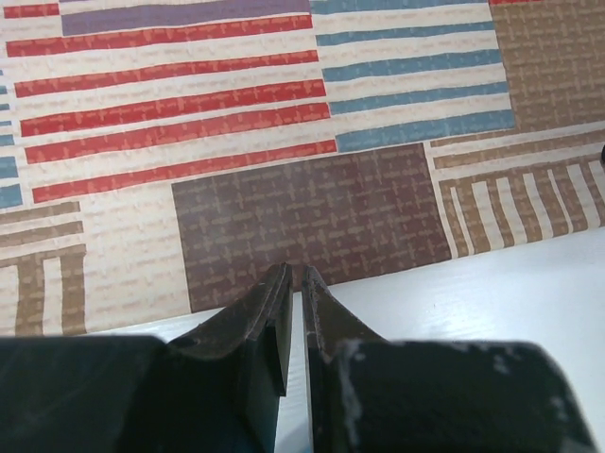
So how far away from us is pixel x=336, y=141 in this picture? 0.255 m.
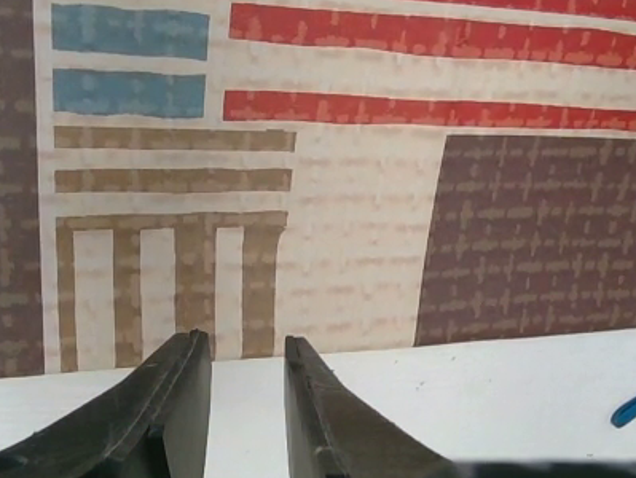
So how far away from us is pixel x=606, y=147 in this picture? 0.266 m.
